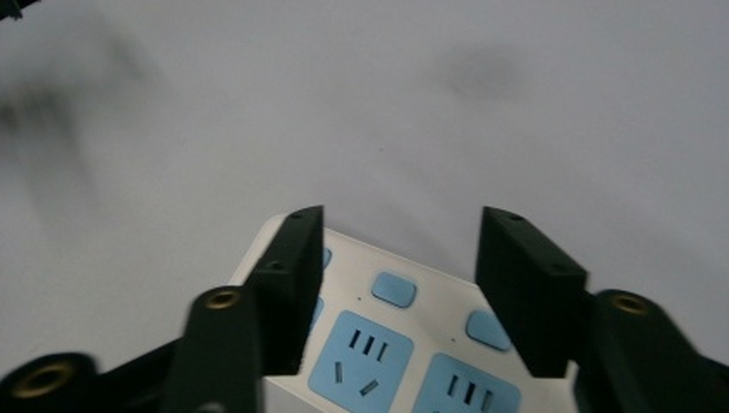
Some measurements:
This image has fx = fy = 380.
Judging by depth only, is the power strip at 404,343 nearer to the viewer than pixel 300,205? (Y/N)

Y

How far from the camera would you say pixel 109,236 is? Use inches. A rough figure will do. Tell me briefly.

Pixel 109,236 lies at roughly 10 inches from the camera.

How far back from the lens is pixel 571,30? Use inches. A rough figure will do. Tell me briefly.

Pixel 571,30 sits 10 inches from the camera.

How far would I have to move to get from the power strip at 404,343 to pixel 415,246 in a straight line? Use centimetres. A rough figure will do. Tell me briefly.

Measured point to point, the power strip at 404,343 and pixel 415,246 are 6 centimetres apart.

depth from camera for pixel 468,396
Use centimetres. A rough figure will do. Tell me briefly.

Seen from the camera, pixel 468,396 lies at a depth of 14 centimetres.

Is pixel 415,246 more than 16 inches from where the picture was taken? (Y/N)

N

